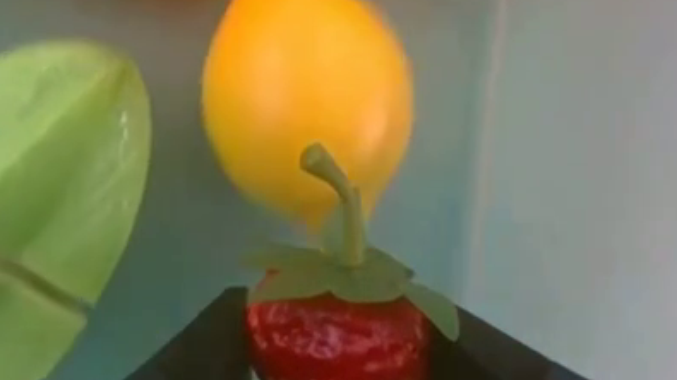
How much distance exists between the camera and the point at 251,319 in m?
0.088

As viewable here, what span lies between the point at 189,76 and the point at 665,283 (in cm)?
15.8

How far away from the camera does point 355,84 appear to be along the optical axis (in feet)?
0.369

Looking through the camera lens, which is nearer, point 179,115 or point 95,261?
point 95,261

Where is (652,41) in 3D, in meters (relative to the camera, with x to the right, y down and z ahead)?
(0.092, -0.043, 0.180)

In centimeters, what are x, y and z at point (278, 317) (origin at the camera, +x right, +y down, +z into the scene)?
(-1.0, 2.0, 8.7)

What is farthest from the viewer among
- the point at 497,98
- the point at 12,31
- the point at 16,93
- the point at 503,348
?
the point at 497,98

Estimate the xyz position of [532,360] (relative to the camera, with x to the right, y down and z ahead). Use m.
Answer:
(0.025, 0.022, 0.075)

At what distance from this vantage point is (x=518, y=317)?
0.564 ft

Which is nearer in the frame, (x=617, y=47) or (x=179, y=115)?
(x=179, y=115)

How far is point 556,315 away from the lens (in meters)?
0.175

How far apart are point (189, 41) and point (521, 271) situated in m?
0.116

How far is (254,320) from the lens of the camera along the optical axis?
8.8 cm

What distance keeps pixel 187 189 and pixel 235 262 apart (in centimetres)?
2.3

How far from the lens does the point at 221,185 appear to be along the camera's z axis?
0.143 metres

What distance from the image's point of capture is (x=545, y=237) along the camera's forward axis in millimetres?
174

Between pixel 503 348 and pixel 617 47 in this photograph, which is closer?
pixel 503 348

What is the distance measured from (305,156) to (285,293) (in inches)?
1.10

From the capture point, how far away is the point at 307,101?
0.365ft

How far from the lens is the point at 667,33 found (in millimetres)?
181

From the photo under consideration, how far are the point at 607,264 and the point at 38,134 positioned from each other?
0.536ft

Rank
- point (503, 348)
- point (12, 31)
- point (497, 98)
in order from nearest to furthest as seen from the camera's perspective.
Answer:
point (503, 348) < point (12, 31) < point (497, 98)

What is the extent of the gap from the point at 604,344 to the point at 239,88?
0.140m
